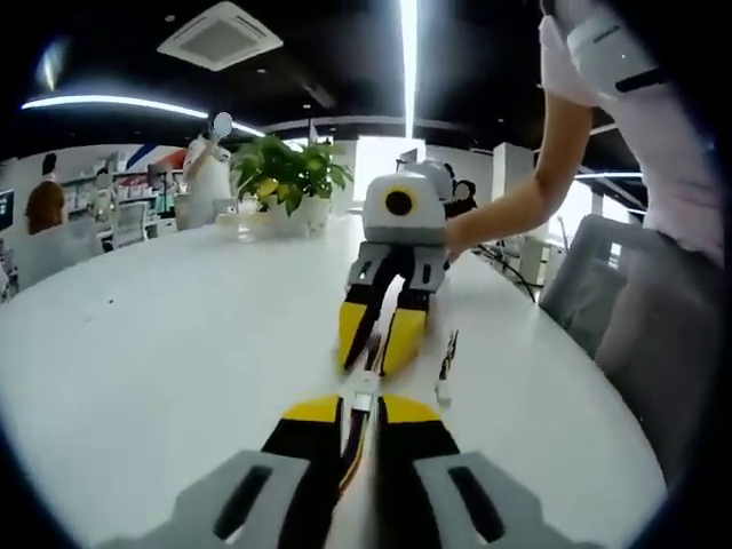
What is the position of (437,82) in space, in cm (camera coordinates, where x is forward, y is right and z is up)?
(263.3, 114.3, 312.9)

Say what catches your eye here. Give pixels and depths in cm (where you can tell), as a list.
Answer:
- desk (149, 355)
- potted plant (288, 183): 59.7 cm
- spare cable (446, 364)

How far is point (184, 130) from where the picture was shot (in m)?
3.597

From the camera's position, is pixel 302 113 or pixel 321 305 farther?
pixel 302 113

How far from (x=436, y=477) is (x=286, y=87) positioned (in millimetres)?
4873

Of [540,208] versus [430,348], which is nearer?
[430,348]

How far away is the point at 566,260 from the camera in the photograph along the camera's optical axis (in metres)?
0.274

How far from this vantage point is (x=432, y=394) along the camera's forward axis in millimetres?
143

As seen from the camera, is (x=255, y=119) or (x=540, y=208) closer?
(x=540, y=208)

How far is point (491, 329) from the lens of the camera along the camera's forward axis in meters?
0.228

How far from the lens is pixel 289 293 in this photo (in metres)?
0.289

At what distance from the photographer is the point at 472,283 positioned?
37.8cm

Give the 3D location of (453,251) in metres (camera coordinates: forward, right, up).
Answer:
(0.284, 0.111, 0.041)

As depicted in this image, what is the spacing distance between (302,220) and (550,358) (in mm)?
681

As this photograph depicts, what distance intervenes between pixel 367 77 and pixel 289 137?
306.3 centimetres

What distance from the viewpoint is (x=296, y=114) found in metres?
4.278

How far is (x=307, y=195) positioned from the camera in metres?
0.660

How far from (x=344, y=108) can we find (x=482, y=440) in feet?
17.822
